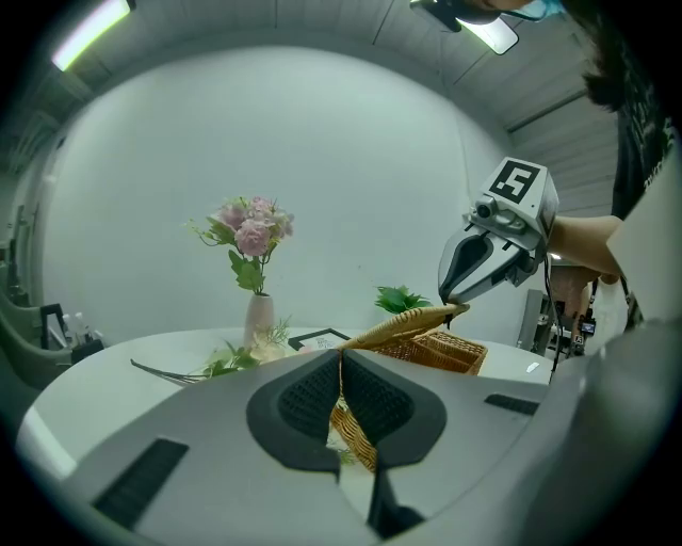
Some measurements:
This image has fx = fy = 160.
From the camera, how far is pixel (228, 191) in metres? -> 0.447
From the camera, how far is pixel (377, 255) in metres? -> 0.562
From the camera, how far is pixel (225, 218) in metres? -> 0.204
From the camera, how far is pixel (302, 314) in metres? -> 0.512
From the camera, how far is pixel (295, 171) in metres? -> 0.490
